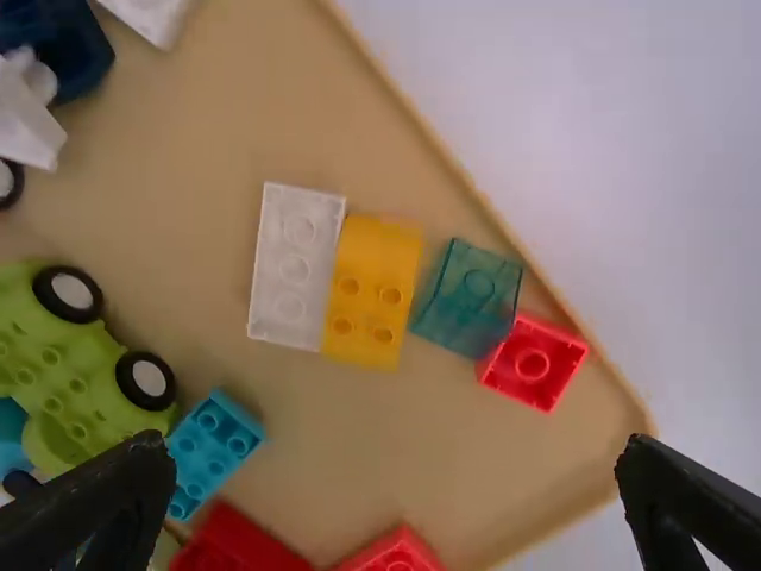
Looking at the frame, which way is the translucent teal block seen at 464,312 from the white block seen at 302,220, up or down?
Answer: Down
To reach the red block seen at 532,368, does the white block seen at 302,220 need to go left or right, judging by the image?
Answer: Right
Which way — right or left — should the gripper move to back off from the translucent teal block seen at 464,312?
Answer: Left
If the robot picked up the yellow block seen at 378,252, would it need to carry it left or right to reach the red block seen at 532,368?
Answer: Right
The black wheel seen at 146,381 is fixed in place; which horizontal direction should the yellow block seen at 378,252 be shifted to reach it?
Answer: Left
In the wrist camera image, which vertical direction is the yellow block seen at 378,252 from the black wheel? Reply with down or up.
Answer: Up
